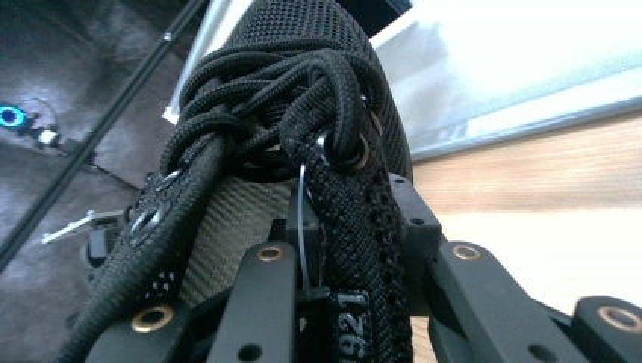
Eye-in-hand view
Operator: Say the depth of the point at column 106, row 152.
Robot: 117.1 cm
Operator: How far away from the viewer does the point at column 438, row 276 sit?
Robot: 7.3 cm
Operator: How much farther off is the point at column 167, row 67 than the point at column 615, row 186?
Robot: 112.4 cm
Operator: Which is the more distant of the point at column 130, row 285 and the point at column 276, row 142?
Robot: the point at column 276, row 142
Operator: From this vantage point, how far off is the point at column 332, row 82?
Robot: 7.9 cm
